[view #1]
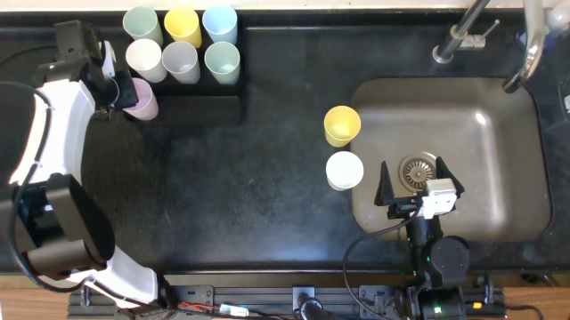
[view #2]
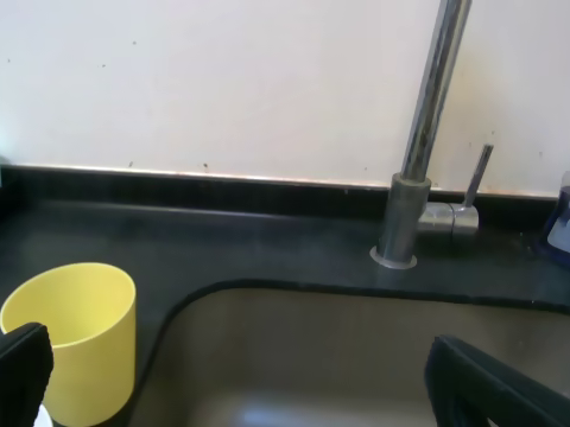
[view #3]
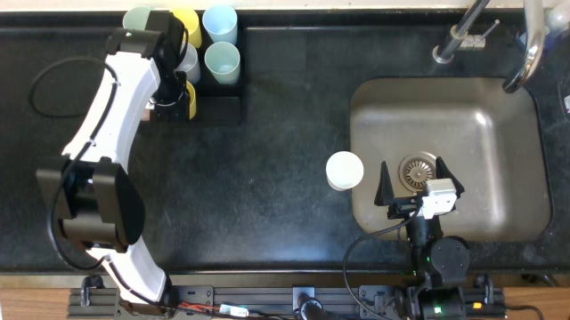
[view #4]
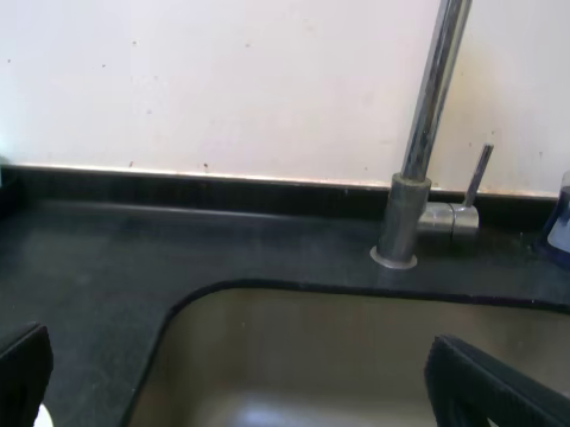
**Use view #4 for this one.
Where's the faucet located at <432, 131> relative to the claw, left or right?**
Right

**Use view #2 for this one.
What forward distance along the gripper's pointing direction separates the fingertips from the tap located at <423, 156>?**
Roughly 10.8 in

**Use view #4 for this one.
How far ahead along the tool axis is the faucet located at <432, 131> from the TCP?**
Roughly 10.8 in

